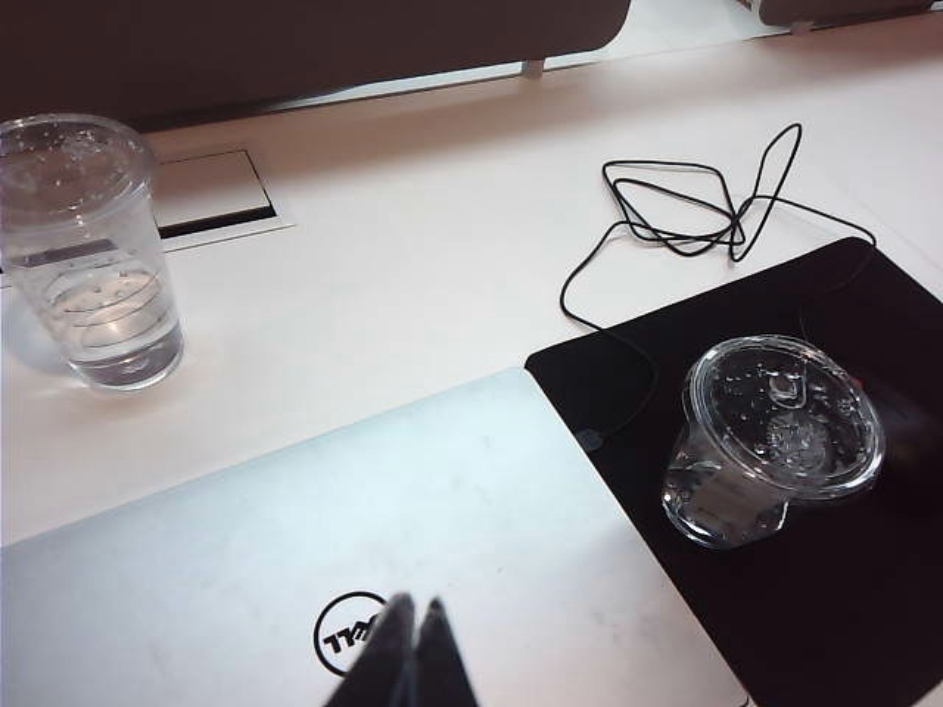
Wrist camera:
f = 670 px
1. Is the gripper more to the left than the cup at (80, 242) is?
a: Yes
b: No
b
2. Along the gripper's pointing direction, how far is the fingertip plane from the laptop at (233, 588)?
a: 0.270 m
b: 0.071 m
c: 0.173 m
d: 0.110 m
c
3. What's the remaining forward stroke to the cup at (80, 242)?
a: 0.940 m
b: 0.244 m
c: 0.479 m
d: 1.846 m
b
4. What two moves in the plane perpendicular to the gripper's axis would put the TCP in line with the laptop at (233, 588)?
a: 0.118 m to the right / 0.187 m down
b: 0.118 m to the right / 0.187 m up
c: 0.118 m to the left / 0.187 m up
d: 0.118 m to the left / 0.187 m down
d
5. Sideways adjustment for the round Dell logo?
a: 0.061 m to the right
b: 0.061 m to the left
b
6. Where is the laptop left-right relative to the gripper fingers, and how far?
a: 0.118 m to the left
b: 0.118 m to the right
a
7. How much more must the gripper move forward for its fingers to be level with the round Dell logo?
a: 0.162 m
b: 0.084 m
a
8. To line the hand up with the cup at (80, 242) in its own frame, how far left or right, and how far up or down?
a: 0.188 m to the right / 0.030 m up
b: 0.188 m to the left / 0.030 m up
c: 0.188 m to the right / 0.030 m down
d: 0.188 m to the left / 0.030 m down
d
